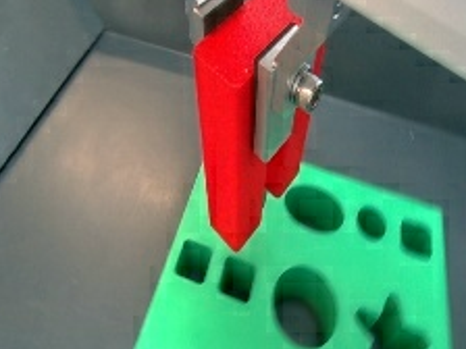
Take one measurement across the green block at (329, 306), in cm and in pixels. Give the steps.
True size ≈ 24.3 cm
Opposite edges: (150, 306), (448, 306)
Apparent size = 448 - 150 = 298 px
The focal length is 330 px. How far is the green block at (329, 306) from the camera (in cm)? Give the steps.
Distance = focal length · true size / apparent size = 330 · 24.3 / 298 = 26.9 cm
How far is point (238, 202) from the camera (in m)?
0.162
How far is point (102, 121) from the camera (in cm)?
42.5
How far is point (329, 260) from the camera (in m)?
0.282
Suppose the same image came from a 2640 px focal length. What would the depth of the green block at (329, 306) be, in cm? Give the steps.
Distance = focal length · true size / apparent size = 2640 · 24.3 / 298 = 215.3 cm
